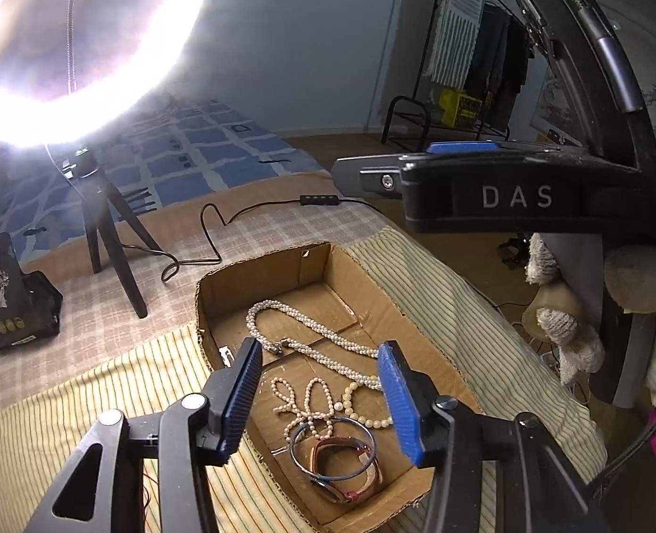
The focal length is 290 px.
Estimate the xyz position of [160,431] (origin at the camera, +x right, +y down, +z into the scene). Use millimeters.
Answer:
(-44, 44, 58)

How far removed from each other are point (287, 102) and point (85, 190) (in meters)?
1.660

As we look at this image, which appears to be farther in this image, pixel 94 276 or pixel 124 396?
pixel 94 276

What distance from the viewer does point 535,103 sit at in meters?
2.148

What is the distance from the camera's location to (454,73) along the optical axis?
1.549 metres

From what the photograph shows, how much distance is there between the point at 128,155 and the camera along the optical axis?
2.137 feet

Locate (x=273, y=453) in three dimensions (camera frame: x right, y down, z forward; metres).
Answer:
(-0.046, 0.162, 0.210)

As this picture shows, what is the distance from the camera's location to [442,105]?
5.891ft

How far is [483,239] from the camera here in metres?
1.187

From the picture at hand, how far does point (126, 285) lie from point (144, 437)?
0.956ft

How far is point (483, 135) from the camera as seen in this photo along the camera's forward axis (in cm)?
259.5

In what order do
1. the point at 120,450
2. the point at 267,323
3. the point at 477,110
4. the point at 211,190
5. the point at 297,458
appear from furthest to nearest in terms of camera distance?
the point at 477,110 > the point at 211,190 > the point at 267,323 > the point at 297,458 > the point at 120,450

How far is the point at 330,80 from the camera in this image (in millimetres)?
1629

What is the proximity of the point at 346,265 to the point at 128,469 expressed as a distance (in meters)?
0.293

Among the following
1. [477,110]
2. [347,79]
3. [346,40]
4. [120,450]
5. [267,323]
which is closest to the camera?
[120,450]

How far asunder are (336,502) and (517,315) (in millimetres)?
948

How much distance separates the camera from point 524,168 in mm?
64

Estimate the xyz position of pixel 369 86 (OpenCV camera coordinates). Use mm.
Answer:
(309, -1300, 1796)

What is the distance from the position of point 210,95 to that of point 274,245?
1.353 metres

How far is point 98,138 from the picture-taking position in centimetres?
68.8

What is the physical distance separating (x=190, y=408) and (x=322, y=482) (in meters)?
0.167

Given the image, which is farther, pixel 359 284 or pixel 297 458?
pixel 359 284
